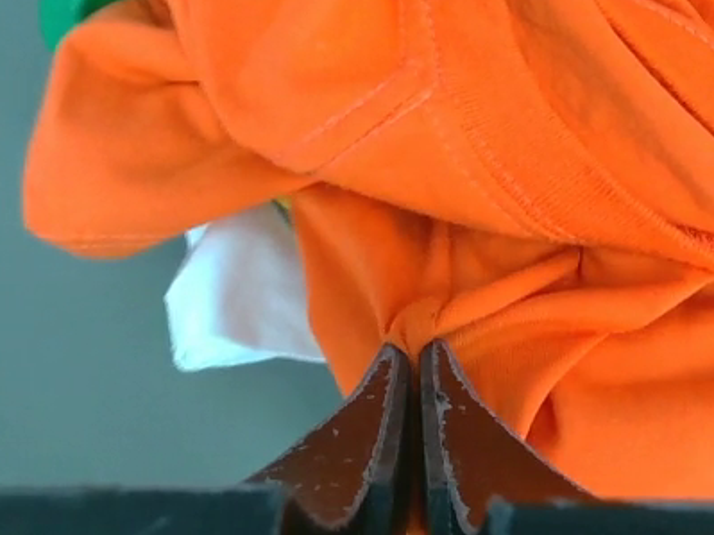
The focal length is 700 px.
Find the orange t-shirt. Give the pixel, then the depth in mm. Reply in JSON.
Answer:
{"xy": [578, 145], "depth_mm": 143}

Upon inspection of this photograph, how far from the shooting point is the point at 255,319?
0.186 m

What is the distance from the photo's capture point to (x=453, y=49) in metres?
0.148

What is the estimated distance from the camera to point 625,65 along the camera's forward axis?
13.9cm

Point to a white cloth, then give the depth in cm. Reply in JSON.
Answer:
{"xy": [238, 297], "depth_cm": 18.6}

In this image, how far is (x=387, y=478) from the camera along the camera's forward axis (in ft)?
0.259

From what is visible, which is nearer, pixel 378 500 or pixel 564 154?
pixel 378 500

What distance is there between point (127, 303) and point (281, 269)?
0.103 m

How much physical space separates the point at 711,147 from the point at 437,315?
67 millimetres

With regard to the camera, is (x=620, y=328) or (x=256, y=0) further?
(x=256, y=0)

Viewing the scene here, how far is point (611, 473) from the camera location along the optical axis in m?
0.144

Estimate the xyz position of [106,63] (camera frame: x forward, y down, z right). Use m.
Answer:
(0.188, -0.053, -0.064)

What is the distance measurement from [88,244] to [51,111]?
35mm

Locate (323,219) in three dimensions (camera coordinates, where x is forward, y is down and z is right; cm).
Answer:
(17.3, -1.2, -0.8)

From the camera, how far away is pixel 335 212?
0.172 m

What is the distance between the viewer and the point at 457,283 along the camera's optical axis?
6.38 inches

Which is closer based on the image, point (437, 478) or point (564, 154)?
point (437, 478)

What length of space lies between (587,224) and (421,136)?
4.1cm

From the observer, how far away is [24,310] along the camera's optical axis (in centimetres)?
27.3
